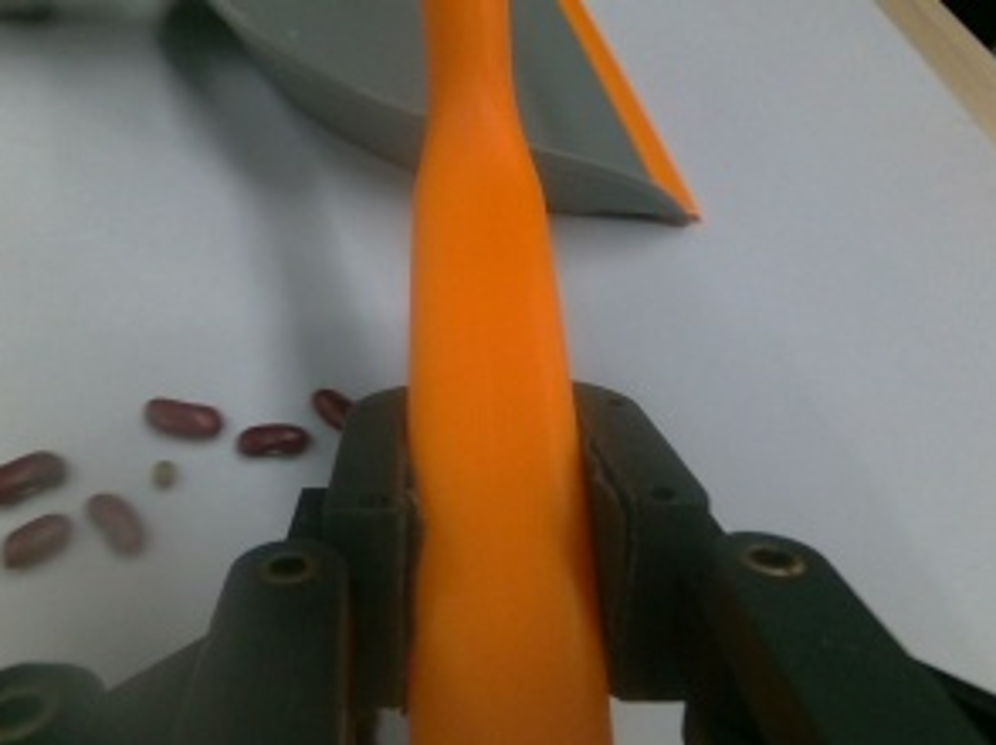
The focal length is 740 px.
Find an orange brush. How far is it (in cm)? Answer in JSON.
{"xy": [486, 340], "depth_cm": 8.9}
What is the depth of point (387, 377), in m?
0.17
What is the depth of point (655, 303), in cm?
20.3
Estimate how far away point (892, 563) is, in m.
0.17
